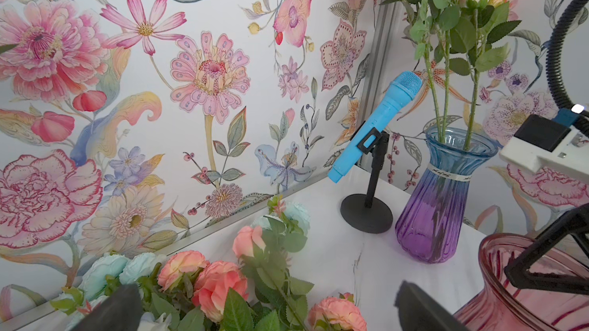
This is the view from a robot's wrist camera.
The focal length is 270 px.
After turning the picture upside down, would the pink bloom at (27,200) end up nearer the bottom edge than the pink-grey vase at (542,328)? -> Yes.
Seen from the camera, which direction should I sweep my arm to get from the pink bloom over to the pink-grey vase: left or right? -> Right.
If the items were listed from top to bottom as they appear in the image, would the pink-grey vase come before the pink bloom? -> No.
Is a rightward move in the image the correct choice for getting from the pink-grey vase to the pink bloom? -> No.
